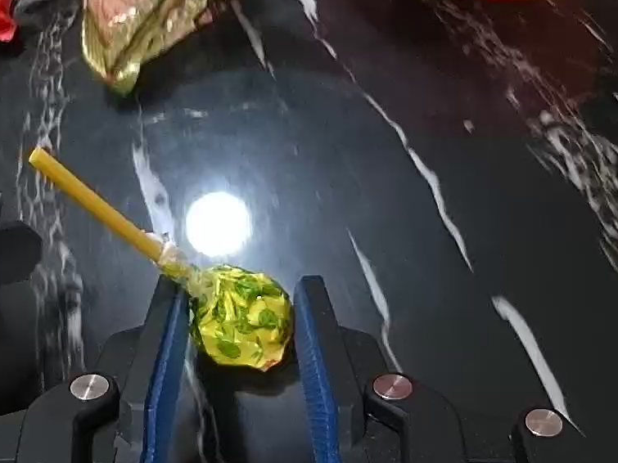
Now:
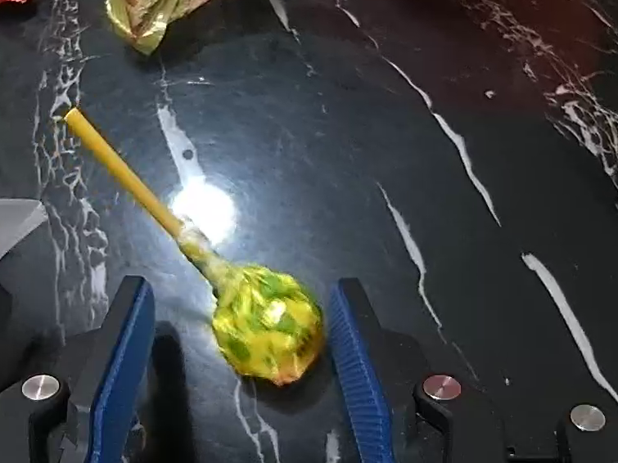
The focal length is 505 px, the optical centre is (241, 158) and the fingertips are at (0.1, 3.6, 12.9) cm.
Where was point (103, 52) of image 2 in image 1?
[84, 93]
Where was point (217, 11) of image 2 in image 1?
[195, 45]
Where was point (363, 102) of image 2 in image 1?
[336, 142]
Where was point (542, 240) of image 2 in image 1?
[517, 284]
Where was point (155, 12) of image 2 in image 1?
[128, 54]
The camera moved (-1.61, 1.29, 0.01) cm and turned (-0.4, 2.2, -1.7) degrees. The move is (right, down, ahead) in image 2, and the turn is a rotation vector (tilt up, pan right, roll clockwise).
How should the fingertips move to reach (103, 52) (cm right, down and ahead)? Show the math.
Match in image 1: (84, 93)
Lens distortion: small
Corrected for the turn = (84, 93) rotated by (0.4, -2.2, 1.7) degrees = (64, 84)
Parallax in x = 64 - 103 = -39 px
Pixels from centre = 64 - 241 = -177 px
Depth = (focal length × move right - pixels from centre × move ahead) / parallax = (505 × (-1.61) - (-177) × 0.01) / (-39) = (-813.05 - (-1.77)) / (-39) = -811.28 / (-39) = 20.8 cm
Right of the camera ≈ -5.9 cm
Down from the camera ≈ -4.6 cm
Offset = (right, down, depth) - fingertips = (-5.9, -4.6, 20.8) - (0.1, 3.6, 12.9) = (-6.0, -8.2, 7.9) cm
Would closing now pinch that exact spot? no
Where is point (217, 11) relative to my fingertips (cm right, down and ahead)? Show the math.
Match in image 1: (195, 45)
Lens distortion: small
Corrected for the turn = (195, 45) rotated by (0.4, -2.2, 1.7) degrees = (179, 39)
Parallax in x = 179 - 217 = -38 px
Pixels from centre = 179 - 241 = -62 px
Depth = (focal length × move right - pixels from centre × move ahead) / parallax = (505 × (-1.61) - (-62) × 0.01) / (-38) = (-813.05 - (-0.62)) / (-38) = -812.43 / (-38) = 21.4 cm
Right of the camera ≈ -1.0 cm
Down from the camera ≈ -6.5 cm
Offset = (right, down, depth) - fingertips = (-1.0, -6.5, 21.4) - (0.1, 3.6, 12.9) = (-1.1, -10.1, 8.5) cm
Would closing now pinch that exact spot? no
